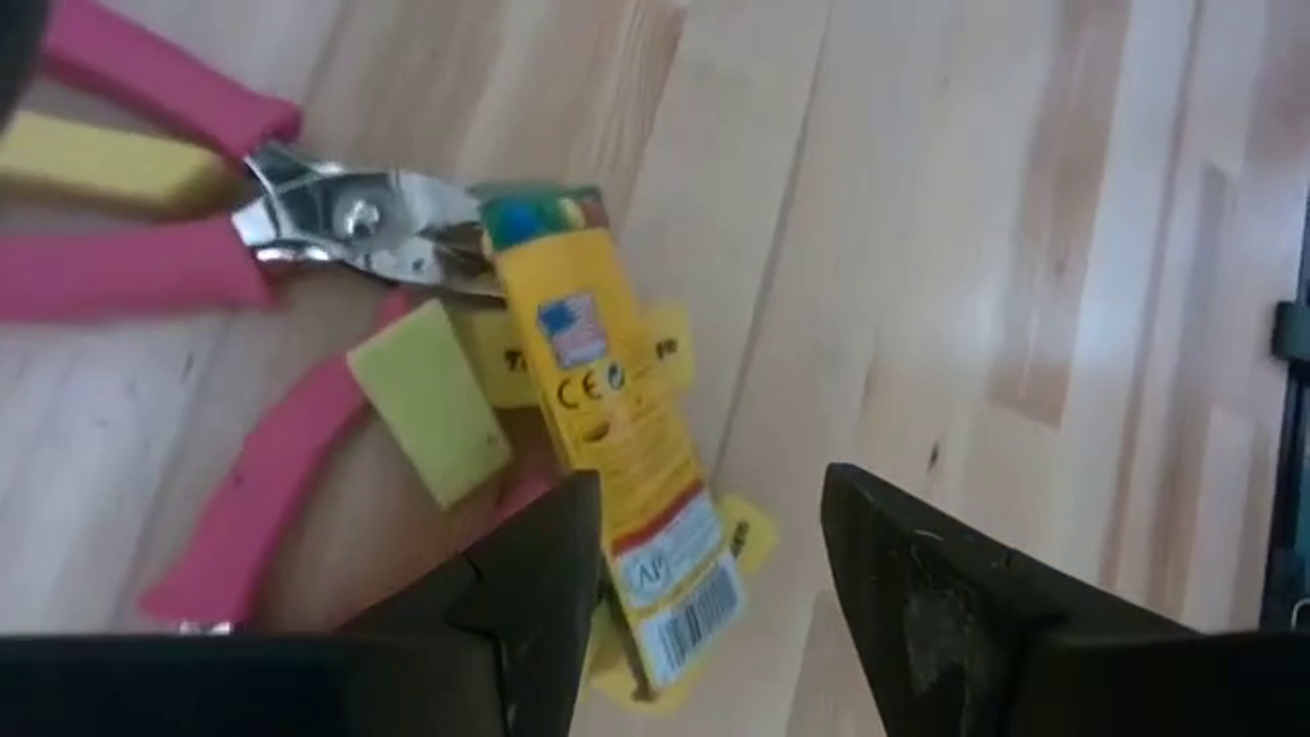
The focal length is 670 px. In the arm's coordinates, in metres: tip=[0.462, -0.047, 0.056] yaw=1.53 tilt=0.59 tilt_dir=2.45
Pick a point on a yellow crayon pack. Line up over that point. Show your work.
Yellow crayon pack: at (610, 410)
Where the gripper would land: (645, 480)
Gap right in the picture ~ -0.008 m
Gap up in the picture ~ 0.015 m
Picture right, in the arm's axes = (cos(yaw), sin(yaw)) = (cos(1.53), sin(1.53)) = (0.041, 0.999)
Picture up, in the arm's axes = (-sin(yaw), cos(yaw)) = (-0.999, 0.041)
Move = gap right * picture right + gap up * picture up = -0.008 * (0.041, 0.999) + 0.015 * (-0.999, 0.041) = (-0.015, -0.007) m
Target = tip + move = (0.462, -0.047) + (-0.015, -0.007) = (0.447, -0.054) m
Length of the move = sqrt((-0.015)**2 + (-0.007)**2) = 0.017 m
Lined up before moving (within 0.02 m)? 0.017 < 0.02, so yes
